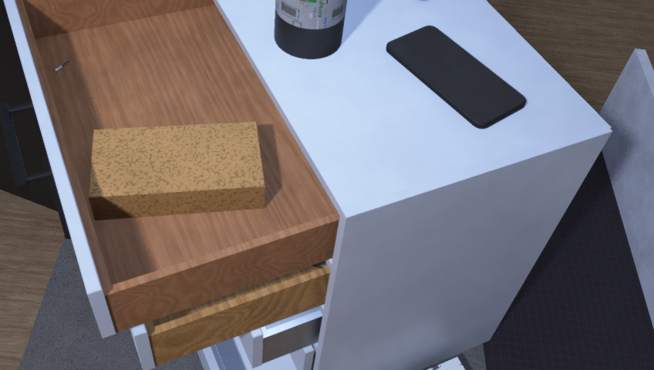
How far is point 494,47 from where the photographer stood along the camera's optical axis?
778mm

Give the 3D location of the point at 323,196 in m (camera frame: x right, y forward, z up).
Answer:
(-0.004, 0.725, -0.012)

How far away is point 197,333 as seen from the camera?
670mm

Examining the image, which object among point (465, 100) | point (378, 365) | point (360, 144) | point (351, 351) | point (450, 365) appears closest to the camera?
point (360, 144)

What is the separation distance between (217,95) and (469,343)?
0.534 metres

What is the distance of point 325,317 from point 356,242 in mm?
143

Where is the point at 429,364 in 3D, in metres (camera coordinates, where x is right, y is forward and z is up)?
(0.155, 1.016, -0.271)

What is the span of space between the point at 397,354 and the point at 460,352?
16.3 centimetres

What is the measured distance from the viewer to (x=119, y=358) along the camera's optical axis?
3.221 feet

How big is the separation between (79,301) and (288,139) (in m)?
0.484

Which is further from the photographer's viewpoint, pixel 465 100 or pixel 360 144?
pixel 465 100

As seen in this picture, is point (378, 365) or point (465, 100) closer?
point (465, 100)

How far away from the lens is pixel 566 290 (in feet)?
3.711

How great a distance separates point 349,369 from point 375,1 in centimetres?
46.7

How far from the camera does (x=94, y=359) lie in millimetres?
977

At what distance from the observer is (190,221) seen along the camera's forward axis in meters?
0.688

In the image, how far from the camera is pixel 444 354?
1008 mm

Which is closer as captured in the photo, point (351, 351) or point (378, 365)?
point (351, 351)

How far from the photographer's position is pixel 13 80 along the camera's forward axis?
1.679 m

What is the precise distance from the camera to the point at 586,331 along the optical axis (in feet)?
3.556

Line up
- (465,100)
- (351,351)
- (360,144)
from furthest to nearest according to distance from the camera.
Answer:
1. (351,351)
2. (465,100)
3. (360,144)

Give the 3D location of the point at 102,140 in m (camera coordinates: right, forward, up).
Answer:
(-0.232, 0.697, 0.046)

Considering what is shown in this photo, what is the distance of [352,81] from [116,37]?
0.339m
